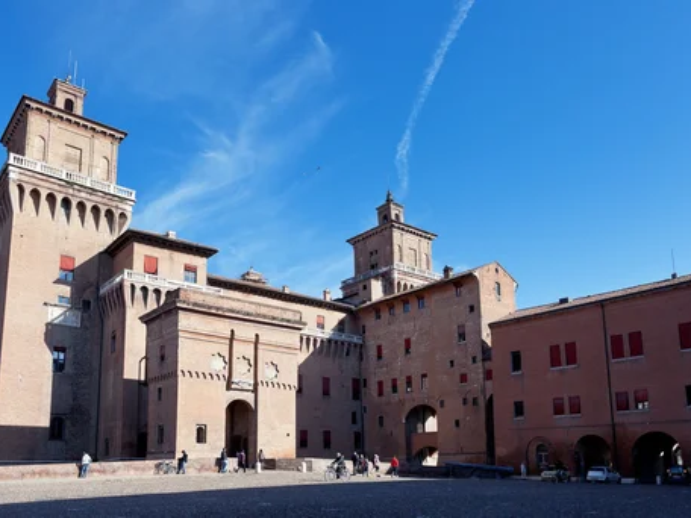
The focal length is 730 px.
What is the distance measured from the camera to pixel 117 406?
4452 cm

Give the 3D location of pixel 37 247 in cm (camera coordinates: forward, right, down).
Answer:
(4702, -2018, -74)

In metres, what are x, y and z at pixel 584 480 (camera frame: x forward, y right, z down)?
(40.09, 12.79, 11.93)

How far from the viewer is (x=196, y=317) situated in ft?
128

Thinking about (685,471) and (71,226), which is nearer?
(685,471)

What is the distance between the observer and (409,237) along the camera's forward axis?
78.3m

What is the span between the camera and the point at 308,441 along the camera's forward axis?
57705 mm

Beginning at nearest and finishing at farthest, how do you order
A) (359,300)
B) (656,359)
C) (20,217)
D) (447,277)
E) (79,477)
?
(79,477), (656,359), (20,217), (447,277), (359,300)

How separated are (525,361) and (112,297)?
26.6 m

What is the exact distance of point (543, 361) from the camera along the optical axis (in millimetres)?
44485

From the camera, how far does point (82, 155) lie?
51.2m

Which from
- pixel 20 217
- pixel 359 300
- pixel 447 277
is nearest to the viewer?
pixel 20 217

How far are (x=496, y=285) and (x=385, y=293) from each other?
21.1m

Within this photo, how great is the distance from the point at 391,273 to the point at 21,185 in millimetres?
37943

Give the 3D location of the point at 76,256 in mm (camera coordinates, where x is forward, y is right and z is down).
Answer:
(48899, -18261, -151)

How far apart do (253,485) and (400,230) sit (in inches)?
1999

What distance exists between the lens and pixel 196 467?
3573cm

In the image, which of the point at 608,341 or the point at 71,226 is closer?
the point at 608,341

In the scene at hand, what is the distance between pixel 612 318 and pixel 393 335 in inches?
896

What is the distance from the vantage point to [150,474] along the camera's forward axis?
34.2m

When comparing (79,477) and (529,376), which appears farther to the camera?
(529,376)

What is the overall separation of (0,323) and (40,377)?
426 cm

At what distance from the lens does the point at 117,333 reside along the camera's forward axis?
152 ft
